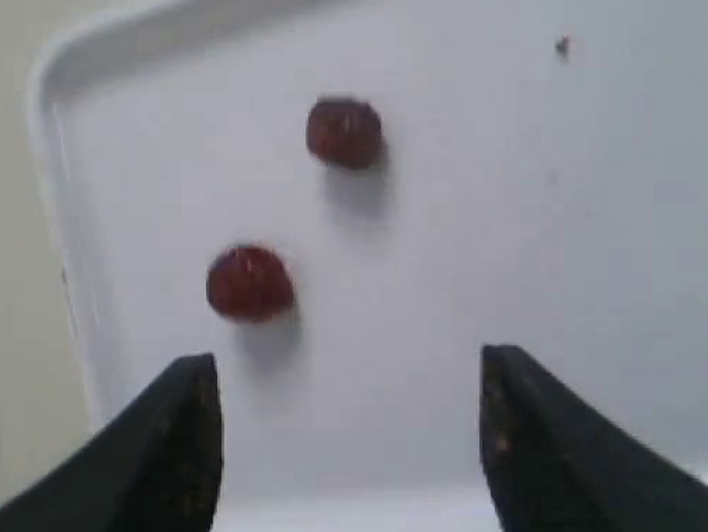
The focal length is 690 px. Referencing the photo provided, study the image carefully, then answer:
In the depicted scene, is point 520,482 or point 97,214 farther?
point 97,214

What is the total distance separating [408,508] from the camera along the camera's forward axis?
0.783ft

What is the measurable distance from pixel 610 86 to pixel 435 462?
13.2 centimetres

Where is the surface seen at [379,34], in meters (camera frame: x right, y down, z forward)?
(0.009, -0.078, 0.228)

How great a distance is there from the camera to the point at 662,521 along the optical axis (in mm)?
69

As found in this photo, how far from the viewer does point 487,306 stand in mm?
225

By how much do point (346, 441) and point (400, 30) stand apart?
5.56 inches

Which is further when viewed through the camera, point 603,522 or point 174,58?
point 174,58

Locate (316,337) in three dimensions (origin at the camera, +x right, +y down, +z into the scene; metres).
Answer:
(-0.013, 0.025, 0.244)

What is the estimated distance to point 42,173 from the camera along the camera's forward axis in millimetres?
266

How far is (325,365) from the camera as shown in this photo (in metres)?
0.244

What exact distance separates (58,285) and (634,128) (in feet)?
0.718

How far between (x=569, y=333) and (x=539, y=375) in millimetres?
121

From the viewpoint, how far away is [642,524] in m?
0.069

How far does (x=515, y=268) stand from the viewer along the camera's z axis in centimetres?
22.1

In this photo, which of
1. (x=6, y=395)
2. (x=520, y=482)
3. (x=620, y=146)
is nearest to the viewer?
(x=520, y=482)

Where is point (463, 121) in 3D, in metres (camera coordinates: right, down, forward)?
(0.035, -0.047, 0.222)

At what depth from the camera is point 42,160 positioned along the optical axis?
265 millimetres

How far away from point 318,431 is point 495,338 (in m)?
0.071

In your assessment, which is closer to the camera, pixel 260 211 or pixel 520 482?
pixel 520 482

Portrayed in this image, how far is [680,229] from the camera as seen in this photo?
20.7 centimetres

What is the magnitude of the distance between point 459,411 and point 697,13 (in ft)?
0.463

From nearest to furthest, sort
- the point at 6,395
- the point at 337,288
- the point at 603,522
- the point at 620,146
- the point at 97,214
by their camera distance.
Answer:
1. the point at 603,522
2. the point at 620,146
3. the point at 337,288
4. the point at 97,214
5. the point at 6,395
